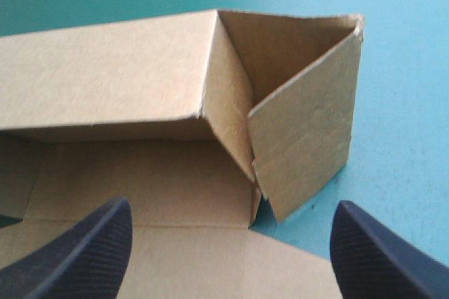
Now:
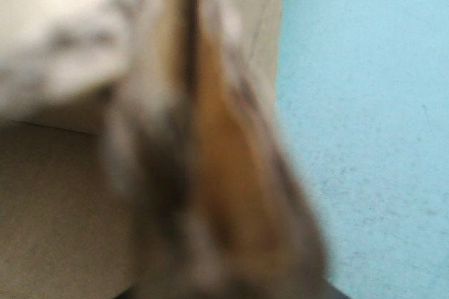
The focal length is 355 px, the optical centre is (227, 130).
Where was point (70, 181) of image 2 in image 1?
[139, 160]
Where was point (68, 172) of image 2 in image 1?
[137, 156]
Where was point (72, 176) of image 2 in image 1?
[139, 157]
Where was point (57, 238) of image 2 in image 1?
[141, 186]
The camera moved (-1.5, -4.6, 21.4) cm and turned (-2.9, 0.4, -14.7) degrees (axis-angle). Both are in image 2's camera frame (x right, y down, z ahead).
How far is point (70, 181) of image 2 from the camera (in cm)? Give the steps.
Match in image 1: (139, 160)
Lens distortion: small
Without the rotation = (139, 160) rotated by (2.9, -0.4, 14.7) degrees = (134, 119)
Disparity in x = 134 - 70 = 64 px
Pixels from centre = 134 - 227 = -93 px
Depth = (focal length * move right - pixels from centre * move ahead) / disparity = (355 * (-1.5) - (-93) * 21.4) / 64 = (-532.5 - (-1990.2)) / 64 = 1457.7 / 64 = 22.8 cm
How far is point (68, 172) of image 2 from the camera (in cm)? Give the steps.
Match in image 1: (137, 156)
Lens distortion: small
Without the rotation = (137, 156) rotated by (2.9, -0.4, 14.7) degrees = (133, 114)
Disparity in x = 133 - 68 = 65 px
Pixels from centre = 133 - 227 = -94 px
Depth = (focal length * move right - pixels from centre * move ahead) / disparity = (355 * (-1.5) - (-94) * 21.4) / 65 = (-532.5 - (-2011.6)) / 65 = 1479.1 / 65 = 22.8 cm
